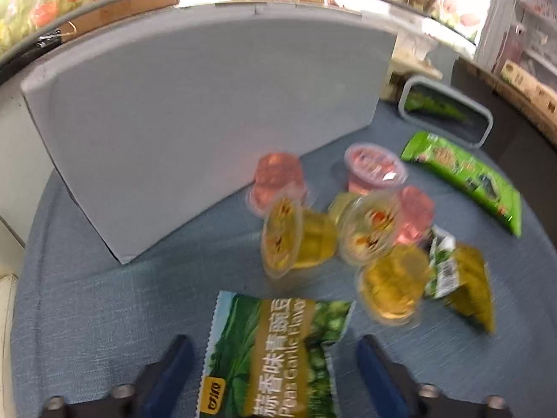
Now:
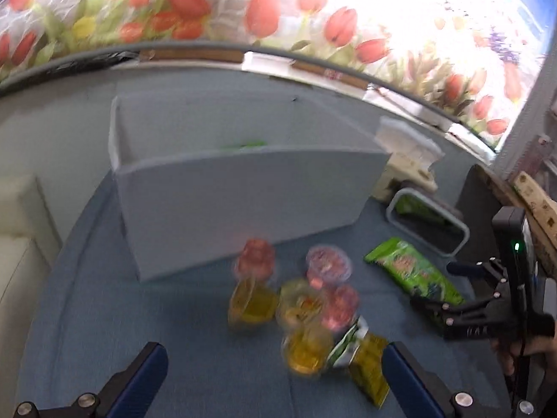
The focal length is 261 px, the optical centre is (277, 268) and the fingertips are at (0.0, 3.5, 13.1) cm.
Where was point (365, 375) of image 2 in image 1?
[474, 299]
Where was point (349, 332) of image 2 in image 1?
[433, 248]
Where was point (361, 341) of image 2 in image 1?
[454, 255]
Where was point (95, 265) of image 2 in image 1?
[61, 269]
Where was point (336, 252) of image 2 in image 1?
[378, 151]
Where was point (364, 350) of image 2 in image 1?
[462, 266]
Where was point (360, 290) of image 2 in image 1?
[423, 190]
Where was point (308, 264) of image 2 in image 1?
[350, 171]
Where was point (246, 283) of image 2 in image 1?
[285, 211]
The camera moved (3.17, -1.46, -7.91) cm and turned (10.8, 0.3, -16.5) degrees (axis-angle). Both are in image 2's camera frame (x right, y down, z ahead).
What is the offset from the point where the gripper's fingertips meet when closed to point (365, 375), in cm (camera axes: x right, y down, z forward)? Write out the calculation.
Match in image 1: (474, 299)
Lens distortion: too large to triangulate
Estimated depth ~ 19.5 cm
Right of the camera ~ 7.4 cm
Down from the camera ~ 8.9 cm
Offset = (right, down, depth) - fingertips = (7.4, 8.9, 19.5) - (0.0, 3.5, 13.1) = (7.4, 5.4, 6.4) cm
Would closing now pinch that exact spot? no
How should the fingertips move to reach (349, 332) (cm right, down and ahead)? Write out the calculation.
Match in image 1: (433, 248)
Lens distortion: too large to triangulate
Estimated depth ~ 22.6 cm
Right of the camera ~ 6.6 cm
Down from the camera ~ 5.8 cm
Offset = (right, down, depth) - fingertips = (6.6, 5.8, 22.6) - (0.0, 3.5, 13.1) = (6.6, 2.3, 9.5) cm
Would closing now pinch that exact spot? no
